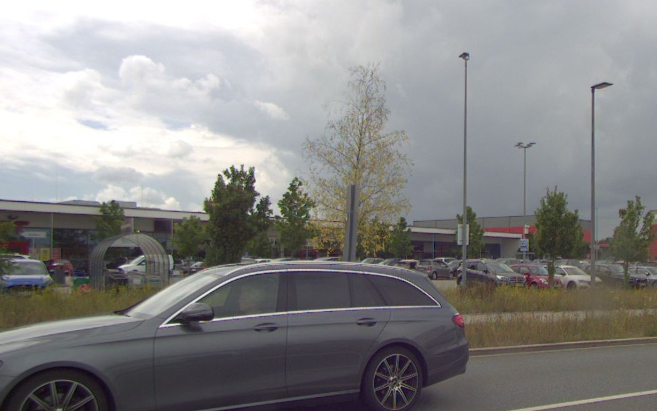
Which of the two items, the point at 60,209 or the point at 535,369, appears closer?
the point at 535,369

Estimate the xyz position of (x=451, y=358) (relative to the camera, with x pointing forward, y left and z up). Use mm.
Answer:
(6231, -1280, -1527)

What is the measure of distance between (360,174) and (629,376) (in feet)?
40.9

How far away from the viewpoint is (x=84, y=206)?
202ft

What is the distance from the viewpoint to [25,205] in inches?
2292

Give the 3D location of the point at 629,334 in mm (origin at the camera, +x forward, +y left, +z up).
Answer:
(12051, -6225, -2542)

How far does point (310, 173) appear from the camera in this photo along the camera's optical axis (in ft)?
58.8

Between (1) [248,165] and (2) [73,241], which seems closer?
(1) [248,165]

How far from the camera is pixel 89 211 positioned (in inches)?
2563

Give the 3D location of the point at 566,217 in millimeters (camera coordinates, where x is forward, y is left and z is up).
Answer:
(28546, -11415, -498)

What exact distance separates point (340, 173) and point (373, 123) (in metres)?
2.04

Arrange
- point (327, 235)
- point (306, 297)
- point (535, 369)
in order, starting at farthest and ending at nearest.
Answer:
point (327, 235) → point (535, 369) → point (306, 297)

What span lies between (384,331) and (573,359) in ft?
15.7

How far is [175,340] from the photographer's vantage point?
5048mm

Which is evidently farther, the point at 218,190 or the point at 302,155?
the point at 218,190

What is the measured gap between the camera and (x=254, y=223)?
74.0 feet

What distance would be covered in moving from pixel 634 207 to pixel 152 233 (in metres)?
53.7

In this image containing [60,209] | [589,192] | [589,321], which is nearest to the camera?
[589,321]

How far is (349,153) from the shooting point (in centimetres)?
1870

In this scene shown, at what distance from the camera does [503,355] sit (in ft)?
32.1

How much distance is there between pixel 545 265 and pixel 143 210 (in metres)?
46.8

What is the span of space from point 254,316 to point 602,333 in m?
9.43

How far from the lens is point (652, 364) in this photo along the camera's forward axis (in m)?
8.69
